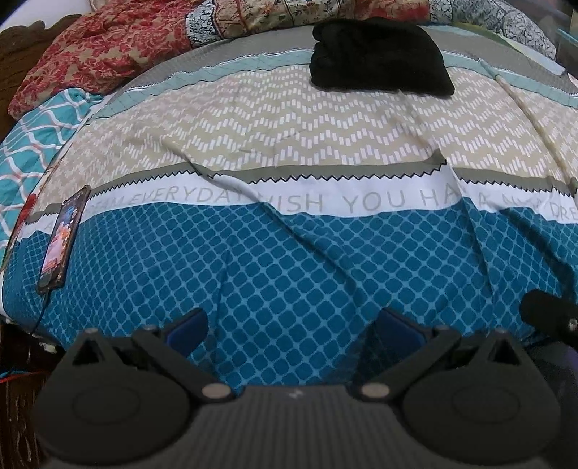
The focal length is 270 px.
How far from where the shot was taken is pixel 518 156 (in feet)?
0.68

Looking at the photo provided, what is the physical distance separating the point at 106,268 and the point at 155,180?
0.11 metres

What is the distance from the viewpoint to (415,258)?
0.559ft

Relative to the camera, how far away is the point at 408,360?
0.07m

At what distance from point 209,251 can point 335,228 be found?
98 millimetres

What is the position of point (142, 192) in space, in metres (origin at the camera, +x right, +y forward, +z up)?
(-0.163, 0.249, 0.058)

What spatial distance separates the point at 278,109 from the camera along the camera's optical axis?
29.7cm

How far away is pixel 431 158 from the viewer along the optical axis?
213 mm

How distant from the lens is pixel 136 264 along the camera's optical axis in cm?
19.4

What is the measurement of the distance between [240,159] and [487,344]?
0.25 m

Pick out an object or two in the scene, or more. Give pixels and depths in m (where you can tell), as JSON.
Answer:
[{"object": "phone", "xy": [63, 240]}, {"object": "bedspread", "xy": [325, 260], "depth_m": 0.184}, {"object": "teal patterned pillow", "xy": [25, 152]}, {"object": "black pants", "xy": [379, 58], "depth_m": 0.272}]

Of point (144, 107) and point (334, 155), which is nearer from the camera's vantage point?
point (334, 155)

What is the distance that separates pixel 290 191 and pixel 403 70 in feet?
0.77

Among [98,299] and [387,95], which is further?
[387,95]

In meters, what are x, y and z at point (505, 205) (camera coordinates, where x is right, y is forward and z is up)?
(0.177, 0.175, 0.035)

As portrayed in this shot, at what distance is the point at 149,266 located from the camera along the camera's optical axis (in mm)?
192

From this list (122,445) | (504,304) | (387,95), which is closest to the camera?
(122,445)

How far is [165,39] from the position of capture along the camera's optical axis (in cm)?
46.9
